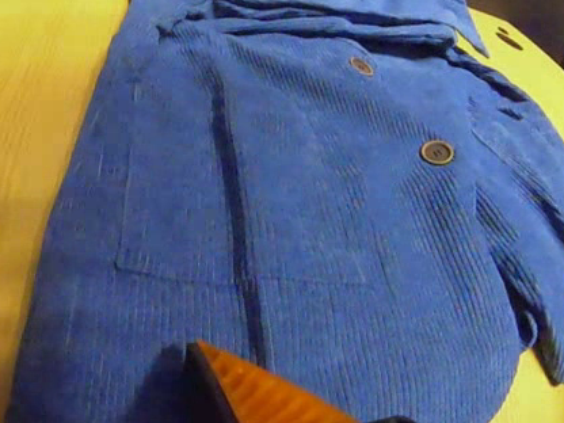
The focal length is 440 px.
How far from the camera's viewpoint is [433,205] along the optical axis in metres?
0.23

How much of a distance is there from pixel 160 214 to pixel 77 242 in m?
0.04

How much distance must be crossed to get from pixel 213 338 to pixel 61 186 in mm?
102

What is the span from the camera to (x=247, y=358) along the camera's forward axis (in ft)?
0.50

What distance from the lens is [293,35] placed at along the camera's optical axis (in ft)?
1.07

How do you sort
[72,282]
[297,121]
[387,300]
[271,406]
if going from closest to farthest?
[271,406] < [72,282] < [387,300] < [297,121]

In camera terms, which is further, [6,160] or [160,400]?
[6,160]

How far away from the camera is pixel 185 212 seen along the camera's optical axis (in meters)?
0.19

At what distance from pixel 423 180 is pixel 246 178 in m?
0.11

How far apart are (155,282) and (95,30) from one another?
247 mm

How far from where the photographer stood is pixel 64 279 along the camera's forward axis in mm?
144

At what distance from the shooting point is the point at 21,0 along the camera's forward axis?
31.0cm

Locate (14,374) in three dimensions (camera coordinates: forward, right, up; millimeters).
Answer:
(117, -85, -66)

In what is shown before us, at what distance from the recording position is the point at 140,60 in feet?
0.83

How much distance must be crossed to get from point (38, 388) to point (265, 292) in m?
0.09

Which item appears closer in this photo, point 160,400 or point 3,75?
point 160,400

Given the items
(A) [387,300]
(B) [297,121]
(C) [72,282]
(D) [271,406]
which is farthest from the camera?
(B) [297,121]

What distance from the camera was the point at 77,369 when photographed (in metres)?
0.13

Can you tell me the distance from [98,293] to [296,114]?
0.17m

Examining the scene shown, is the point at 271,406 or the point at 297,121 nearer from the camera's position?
the point at 271,406

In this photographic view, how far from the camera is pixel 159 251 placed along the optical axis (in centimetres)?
16.9

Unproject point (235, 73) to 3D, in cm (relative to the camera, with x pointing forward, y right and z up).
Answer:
(26.5, -2.4, 9.8)

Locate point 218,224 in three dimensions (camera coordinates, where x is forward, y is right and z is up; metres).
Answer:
(0.187, -0.027, -0.006)
